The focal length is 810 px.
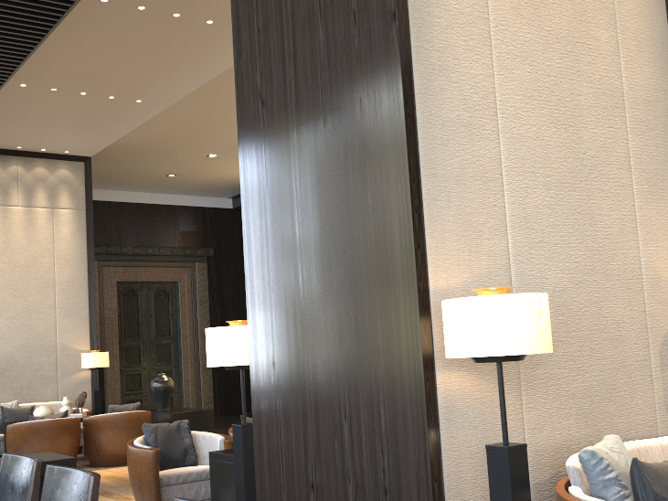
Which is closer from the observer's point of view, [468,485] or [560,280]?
[468,485]

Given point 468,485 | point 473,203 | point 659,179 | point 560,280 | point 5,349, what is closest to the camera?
point 468,485

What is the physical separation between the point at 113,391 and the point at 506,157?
12347 millimetres

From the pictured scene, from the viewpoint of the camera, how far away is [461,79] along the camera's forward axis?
345 cm

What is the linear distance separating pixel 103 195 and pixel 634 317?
12475 mm

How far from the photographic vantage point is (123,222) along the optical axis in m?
15.1

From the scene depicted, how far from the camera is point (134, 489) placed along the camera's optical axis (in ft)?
18.5

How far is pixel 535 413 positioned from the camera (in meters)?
3.46

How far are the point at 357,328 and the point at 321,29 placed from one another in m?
1.35

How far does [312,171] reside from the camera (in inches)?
144

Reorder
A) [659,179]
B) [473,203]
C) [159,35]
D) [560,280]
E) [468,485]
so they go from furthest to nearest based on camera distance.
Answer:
[159,35]
[659,179]
[560,280]
[473,203]
[468,485]

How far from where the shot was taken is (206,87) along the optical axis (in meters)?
9.73

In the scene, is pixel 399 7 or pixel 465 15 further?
pixel 465 15

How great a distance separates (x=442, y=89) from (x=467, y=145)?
0.84 ft

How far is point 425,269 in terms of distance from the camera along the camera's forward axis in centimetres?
318

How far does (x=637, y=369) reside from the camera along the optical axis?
12.9 ft

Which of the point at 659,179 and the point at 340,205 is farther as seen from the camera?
the point at 659,179

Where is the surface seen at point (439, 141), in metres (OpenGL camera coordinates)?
(0.42, 0.44, -3.32)

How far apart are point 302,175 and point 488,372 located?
1.21 m

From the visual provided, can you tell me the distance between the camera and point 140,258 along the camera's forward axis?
15201 mm

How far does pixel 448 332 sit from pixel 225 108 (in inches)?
323

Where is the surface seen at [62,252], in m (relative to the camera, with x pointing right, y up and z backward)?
(-3.85, -0.03, -11.30)

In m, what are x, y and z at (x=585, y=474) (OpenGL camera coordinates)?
(0.96, -0.85, -3.13)
